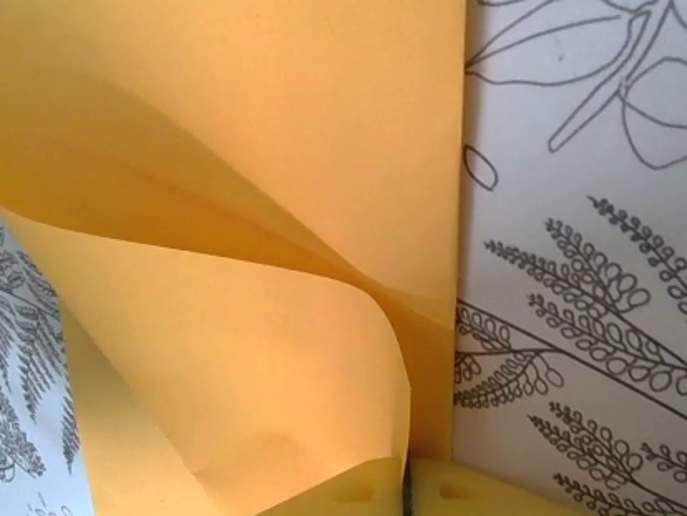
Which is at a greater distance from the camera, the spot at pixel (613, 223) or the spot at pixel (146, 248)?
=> The spot at pixel (146, 248).
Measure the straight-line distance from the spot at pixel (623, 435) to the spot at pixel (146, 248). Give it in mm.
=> 80 mm.
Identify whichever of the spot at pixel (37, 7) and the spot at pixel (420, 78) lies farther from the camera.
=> The spot at pixel (37, 7).
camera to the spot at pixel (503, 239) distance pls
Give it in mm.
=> 71 mm.
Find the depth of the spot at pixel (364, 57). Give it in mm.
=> 75 mm.
